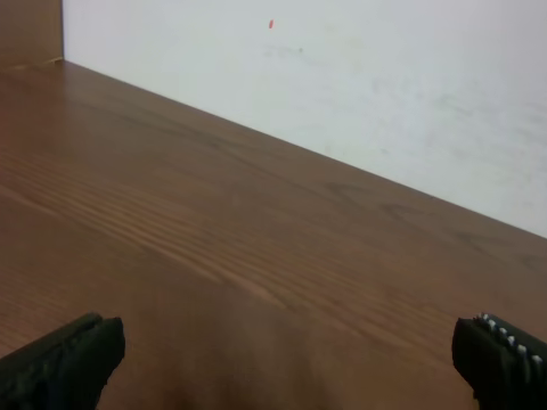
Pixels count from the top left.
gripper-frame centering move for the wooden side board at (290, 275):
Left by 0.1cm and down by 14.7cm.
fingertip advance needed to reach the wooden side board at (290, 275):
22.2cm.
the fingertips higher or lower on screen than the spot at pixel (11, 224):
Lower.
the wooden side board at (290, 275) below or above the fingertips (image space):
Above.
